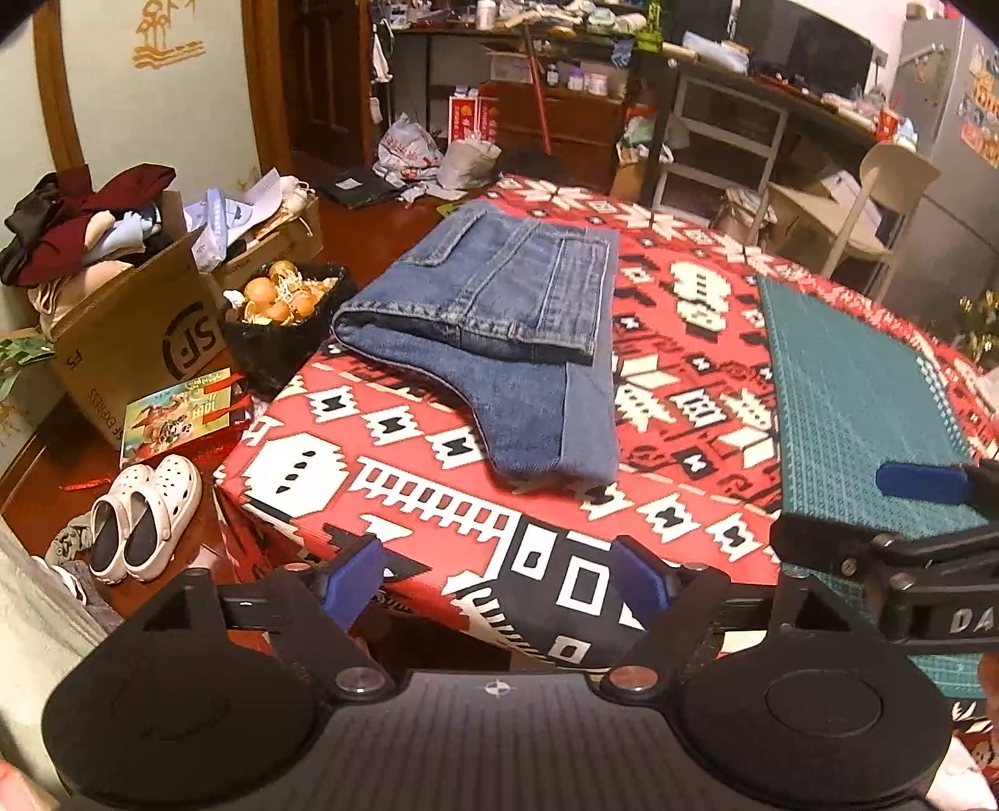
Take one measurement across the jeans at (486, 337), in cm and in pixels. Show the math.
Actual size ≈ 19.2 cm
Endpoints: (333, 323), (610, 349)
Apparent size = √((610 - 333)² + (349 - 323)²) = 278 px
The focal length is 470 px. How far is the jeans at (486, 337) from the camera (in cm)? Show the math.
Distance from the camera = focal length × actual size / apparent size = 470 × 19.2 / 278 = 32.5 cm
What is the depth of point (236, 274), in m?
1.012
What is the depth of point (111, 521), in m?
0.655
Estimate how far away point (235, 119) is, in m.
1.091
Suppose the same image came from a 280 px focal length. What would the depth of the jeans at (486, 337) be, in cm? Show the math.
Distance from the camera = focal length × actual size / apparent size = 280 × 19.2 / 278 = 19.3 cm
